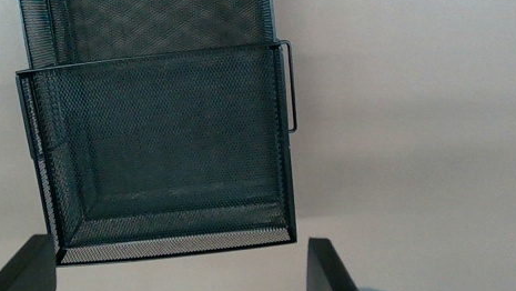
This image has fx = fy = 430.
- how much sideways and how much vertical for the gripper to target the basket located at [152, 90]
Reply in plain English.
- Before approaching the basket located at [152, 90], the arm must first move 63 millimetres to the left and 16 millimetres up.
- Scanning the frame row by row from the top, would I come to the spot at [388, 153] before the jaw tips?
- Yes.
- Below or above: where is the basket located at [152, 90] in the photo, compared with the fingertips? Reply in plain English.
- In the photo, the basket located at [152, 90] is above the fingertips.
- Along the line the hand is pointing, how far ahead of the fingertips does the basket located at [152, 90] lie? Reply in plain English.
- The gripper's remaining advance to be level with the basket located at [152, 90] is 390 millimetres.
